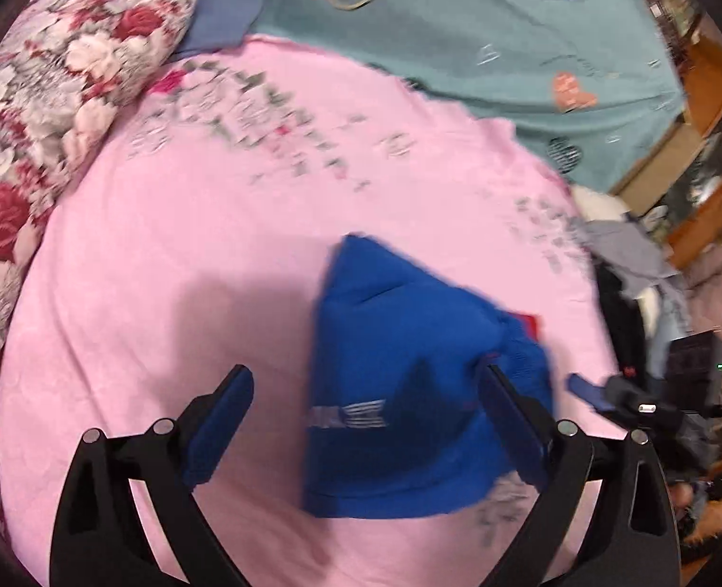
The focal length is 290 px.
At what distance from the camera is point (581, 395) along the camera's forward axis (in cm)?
19.2

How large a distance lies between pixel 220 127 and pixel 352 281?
0.782 ft

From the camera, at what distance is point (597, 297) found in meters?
0.469

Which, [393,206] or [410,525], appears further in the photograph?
[393,206]

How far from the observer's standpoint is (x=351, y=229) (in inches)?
10.73

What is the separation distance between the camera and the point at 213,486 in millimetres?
130

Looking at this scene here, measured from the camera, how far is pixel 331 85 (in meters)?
0.356

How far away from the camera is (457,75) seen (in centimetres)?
44.4

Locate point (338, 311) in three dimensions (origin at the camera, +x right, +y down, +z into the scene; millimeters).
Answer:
(-14, 11, 186)

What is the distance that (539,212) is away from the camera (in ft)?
1.593

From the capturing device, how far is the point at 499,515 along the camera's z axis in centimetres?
17.0

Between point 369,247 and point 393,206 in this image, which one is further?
point 393,206

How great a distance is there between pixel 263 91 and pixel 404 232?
259mm

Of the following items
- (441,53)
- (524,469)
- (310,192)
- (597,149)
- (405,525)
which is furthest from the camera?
(597,149)

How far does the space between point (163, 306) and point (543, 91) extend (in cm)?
77.0

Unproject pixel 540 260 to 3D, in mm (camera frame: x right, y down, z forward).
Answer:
(291, -52, 408)

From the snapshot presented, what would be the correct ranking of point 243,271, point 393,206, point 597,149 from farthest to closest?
point 597,149
point 393,206
point 243,271

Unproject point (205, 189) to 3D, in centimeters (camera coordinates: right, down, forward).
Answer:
(-14.1, -9.3, 22.7)

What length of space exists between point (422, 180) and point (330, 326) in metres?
0.257

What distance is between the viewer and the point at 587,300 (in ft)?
1.439

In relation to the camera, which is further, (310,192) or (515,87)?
(515,87)

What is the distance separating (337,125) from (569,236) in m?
0.534

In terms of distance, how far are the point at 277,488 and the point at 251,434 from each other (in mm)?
39
